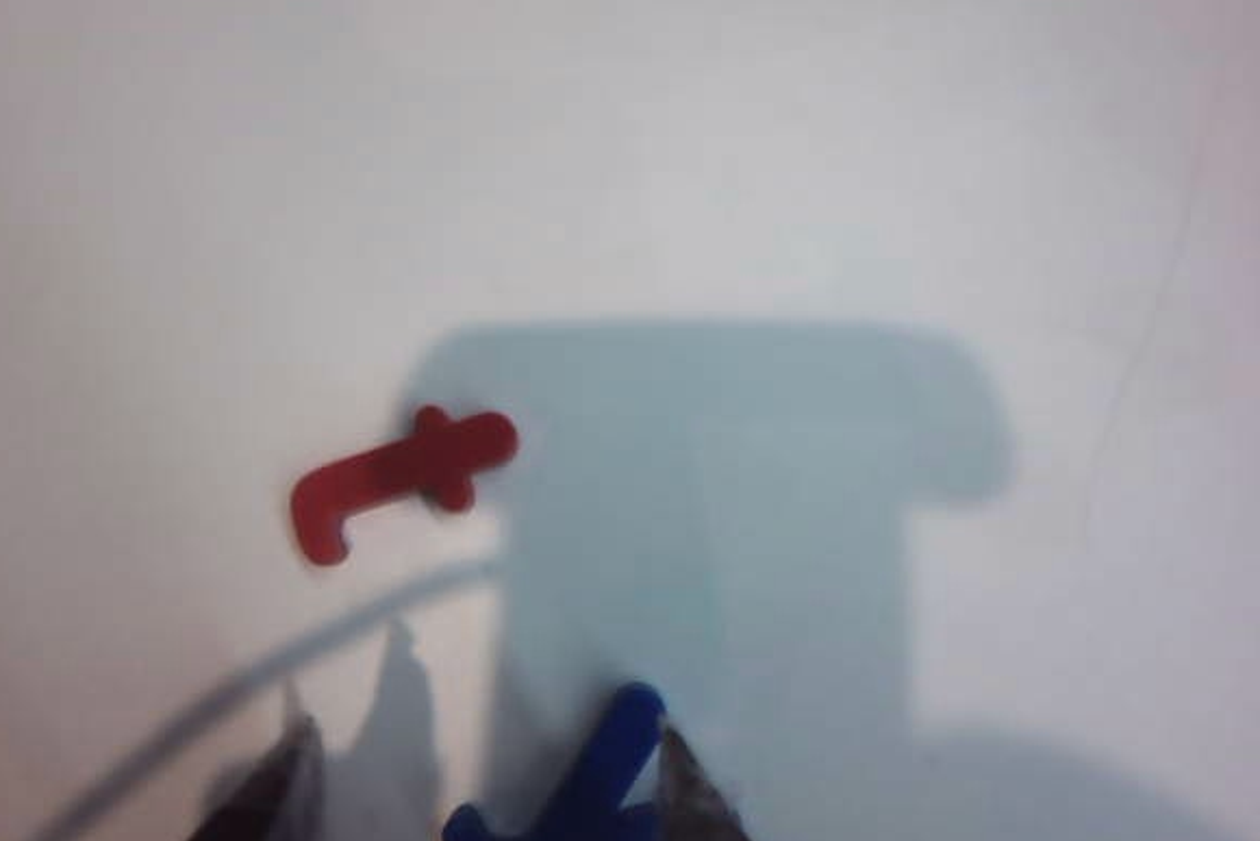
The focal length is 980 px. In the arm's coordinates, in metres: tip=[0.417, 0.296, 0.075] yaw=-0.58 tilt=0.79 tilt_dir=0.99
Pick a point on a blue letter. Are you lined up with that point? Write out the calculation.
Blue letter: at (559, 809)
Going straight down, the gripper lands at: (511, 707)
Offset right in the image ≈ 0.007 m
Offset up in the image ≈ -0.012 m
Image right, in the arm's axes = (cos(yaw), sin(yaw)) = (cos(-0.58), sin(-0.58)) = (0.836, -0.548)
Image up, in the arm's axes = (-sin(yaw), cos(yaw)) = (0.548, 0.836)
Move = offset right * image right + offset up * image up = 0.007 * (0.836, -0.548) + (-0.012) * (0.548, 0.836) = (-0.001, -0.014) m
Target = tip + move = (0.417, 0.296) + (-0.001, -0.014) = (0.416, 0.282) m
Length of the move = sqrt((-0.001)^2 + (-0.014)^2) = 0.014 m
Lined up (within 0.02 m)? 0.014 < 0.02, so yes
